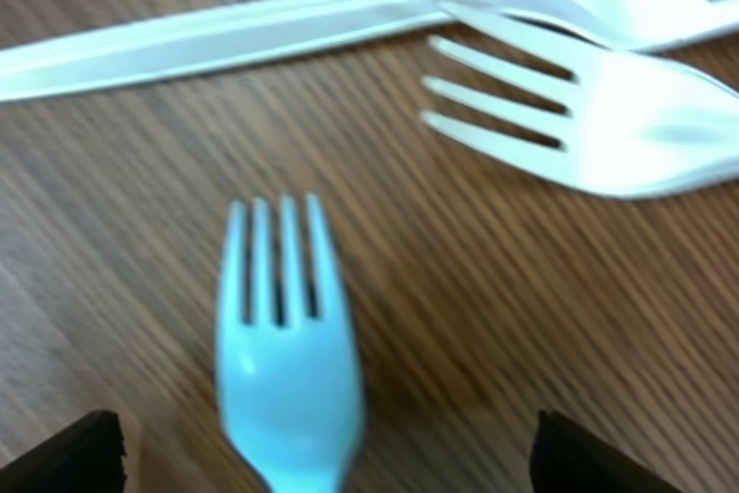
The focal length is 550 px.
Operator: To get the tool pointing straight at the white fork handle seen at x=230, y=36, which way do I go and by how much? Report lengths in centimetres. A rough figure will do. Number only. Count right and down as positive.
Robot: -2, -6
Operator: which way to nudge the arm for the white plastic fork seen at x=660, y=133, left or right
Robot: right
Operator: how far do I still have to push forward to be even with the white fork handle seen at x=230, y=36
Report lengths in centimetres. A rough figure will do. Number only.
Robot: 4
Operator: Tool frame: the white plastic fork seen at x=660, y=133's up/down offset from the tool axis? Report lengths in centimetres. A rough figure will do. Number only. Use signs: + is down.
Robot: -5
Operator: From the fingertips, how far forward (along the gripper axis) is the white plastic fork seen at x=660, y=133? Report lengths in centimetres. A rough figure will do. Number only.
Robot: 3
Operator: If we only count the gripper's forward direction, how far is the light blue fork seen at x=289, y=379 from the fingertips? Report lengths in centimetres. A rough figure will do. Number only.
Robot: 1
